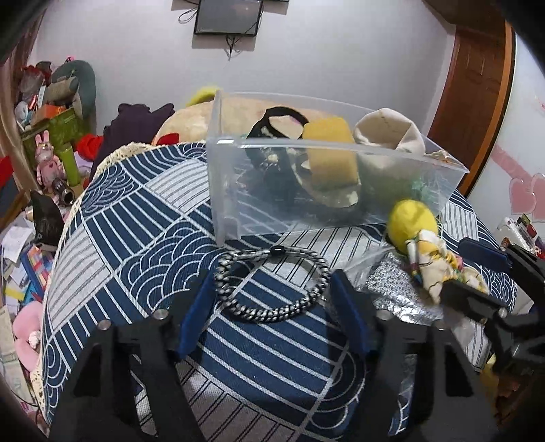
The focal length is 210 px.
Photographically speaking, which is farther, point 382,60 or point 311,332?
point 382,60

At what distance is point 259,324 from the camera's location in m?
0.105

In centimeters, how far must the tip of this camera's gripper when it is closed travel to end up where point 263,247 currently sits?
2.2

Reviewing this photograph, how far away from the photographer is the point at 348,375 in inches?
3.28

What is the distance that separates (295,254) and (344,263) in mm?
36

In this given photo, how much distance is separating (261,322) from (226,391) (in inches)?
1.76

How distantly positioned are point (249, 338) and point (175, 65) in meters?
1.521

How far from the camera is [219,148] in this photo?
0.092m

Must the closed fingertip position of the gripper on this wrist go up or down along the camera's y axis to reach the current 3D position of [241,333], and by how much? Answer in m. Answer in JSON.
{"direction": "down", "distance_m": 0.026}

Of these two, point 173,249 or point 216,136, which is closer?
point 216,136

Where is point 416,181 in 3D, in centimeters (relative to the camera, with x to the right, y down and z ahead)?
(11.6, -3.2, 14.0)

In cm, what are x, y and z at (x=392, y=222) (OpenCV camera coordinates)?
(9.3, 0.2, 14.6)

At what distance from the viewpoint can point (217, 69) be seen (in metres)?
1.083

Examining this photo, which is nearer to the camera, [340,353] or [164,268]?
[340,353]

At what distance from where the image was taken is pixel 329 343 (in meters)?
0.098

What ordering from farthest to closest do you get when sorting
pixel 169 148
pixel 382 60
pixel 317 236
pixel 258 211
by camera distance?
pixel 382 60
pixel 169 148
pixel 317 236
pixel 258 211

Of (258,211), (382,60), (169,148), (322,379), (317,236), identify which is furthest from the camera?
(382,60)

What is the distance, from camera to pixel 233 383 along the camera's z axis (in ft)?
0.258

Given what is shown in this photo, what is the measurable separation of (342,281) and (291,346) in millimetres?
44

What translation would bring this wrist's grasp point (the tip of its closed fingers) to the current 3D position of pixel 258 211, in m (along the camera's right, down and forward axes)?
(-0.009, -0.040, 0.000)

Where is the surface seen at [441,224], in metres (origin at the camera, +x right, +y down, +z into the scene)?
(0.194, 0.005, 0.184)

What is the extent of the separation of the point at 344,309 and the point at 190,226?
0.121 metres

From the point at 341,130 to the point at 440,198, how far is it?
13.1 centimetres

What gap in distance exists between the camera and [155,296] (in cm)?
10.7

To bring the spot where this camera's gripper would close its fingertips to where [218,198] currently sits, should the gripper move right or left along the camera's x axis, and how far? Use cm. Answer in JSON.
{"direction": "left", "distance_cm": 3.0}

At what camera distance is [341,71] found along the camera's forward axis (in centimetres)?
122.7

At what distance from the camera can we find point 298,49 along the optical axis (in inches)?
42.25
